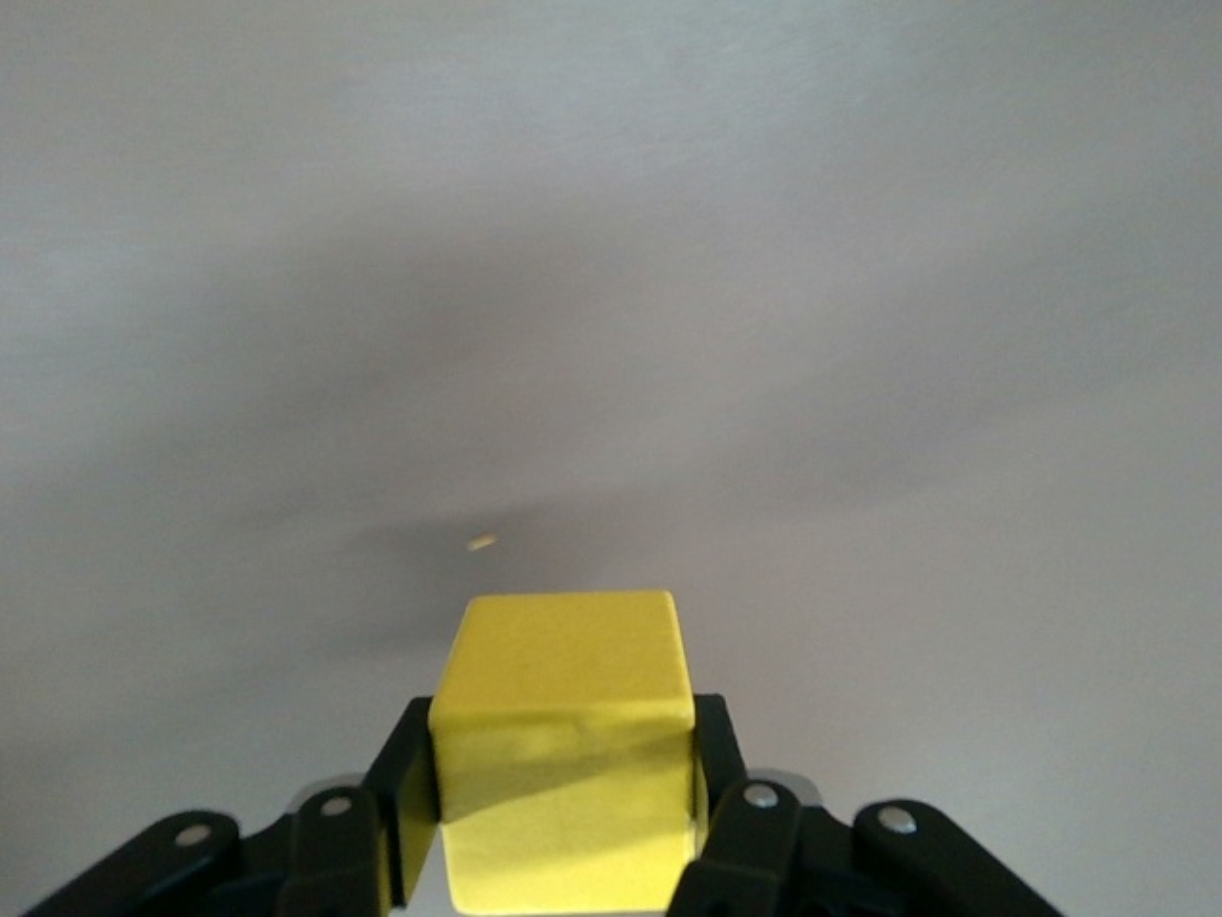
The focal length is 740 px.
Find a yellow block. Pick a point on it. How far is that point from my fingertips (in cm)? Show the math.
Where the fingertips would meet: pixel (567, 730), depth ≈ 16.4 cm
Yellow block: pixel (566, 746), depth ≈ 13.8 cm
Forward = object depth - fingertip depth = 13.8 - 16.4 = -2.6 cm
Right of the fingertips ≈ 0.2 cm
Down from the fingertips ≈ -0.6 cm
Total distance = √(forward² + right² + down²) = √((-2.6)² + 0.2² + (-0.6)²) = 2.7 cm
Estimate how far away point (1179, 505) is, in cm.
31.3
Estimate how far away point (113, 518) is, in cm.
28.2
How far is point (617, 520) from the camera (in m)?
0.297
